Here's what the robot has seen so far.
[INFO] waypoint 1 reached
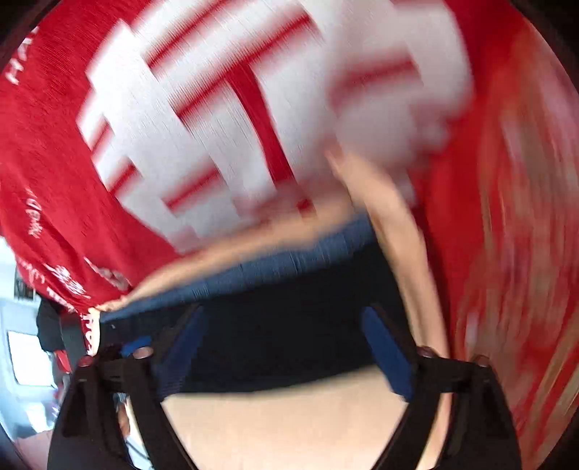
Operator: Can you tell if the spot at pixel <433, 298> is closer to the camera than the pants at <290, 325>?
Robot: yep
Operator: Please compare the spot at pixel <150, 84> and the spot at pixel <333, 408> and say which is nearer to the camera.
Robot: the spot at pixel <150, 84>
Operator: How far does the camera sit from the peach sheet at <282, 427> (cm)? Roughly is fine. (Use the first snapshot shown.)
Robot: 17cm
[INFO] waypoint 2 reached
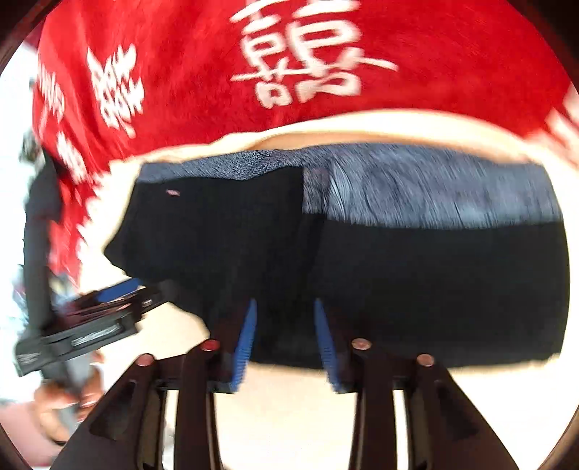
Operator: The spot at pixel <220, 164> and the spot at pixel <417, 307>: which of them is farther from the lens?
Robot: the spot at pixel <220, 164>
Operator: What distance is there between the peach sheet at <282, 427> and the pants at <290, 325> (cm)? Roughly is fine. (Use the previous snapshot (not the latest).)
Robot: 11cm
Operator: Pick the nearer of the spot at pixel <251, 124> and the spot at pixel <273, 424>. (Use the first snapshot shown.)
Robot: the spot at pixel <251, 124>
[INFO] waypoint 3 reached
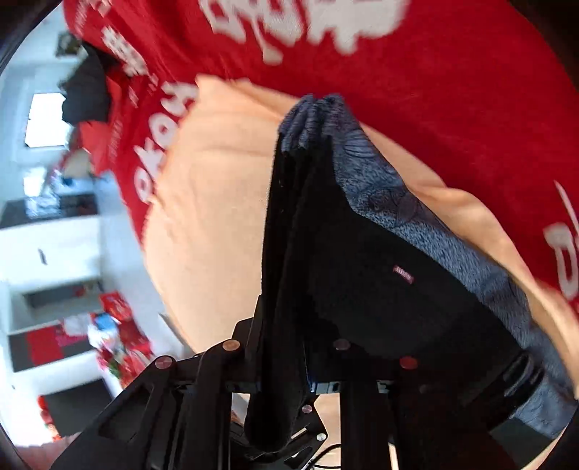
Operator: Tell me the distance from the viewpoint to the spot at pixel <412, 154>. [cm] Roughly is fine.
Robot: 16cm
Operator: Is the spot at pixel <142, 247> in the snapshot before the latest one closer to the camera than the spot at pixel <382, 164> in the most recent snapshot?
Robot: nope
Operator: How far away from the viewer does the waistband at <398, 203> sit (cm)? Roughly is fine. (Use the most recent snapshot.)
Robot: 15cm
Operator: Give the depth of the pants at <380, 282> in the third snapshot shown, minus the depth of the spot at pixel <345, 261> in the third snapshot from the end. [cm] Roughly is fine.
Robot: -3cm
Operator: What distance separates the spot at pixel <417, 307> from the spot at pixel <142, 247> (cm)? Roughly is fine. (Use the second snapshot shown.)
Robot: 36cm
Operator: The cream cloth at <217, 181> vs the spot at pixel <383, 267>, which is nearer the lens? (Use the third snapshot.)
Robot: the spot at pixel <383, 267>
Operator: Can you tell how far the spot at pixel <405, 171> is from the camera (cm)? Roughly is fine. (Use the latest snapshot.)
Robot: 17cm
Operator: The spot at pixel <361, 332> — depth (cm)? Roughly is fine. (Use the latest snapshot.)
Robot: 17cm
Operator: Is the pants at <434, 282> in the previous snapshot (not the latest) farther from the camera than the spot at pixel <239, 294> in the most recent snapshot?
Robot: nope
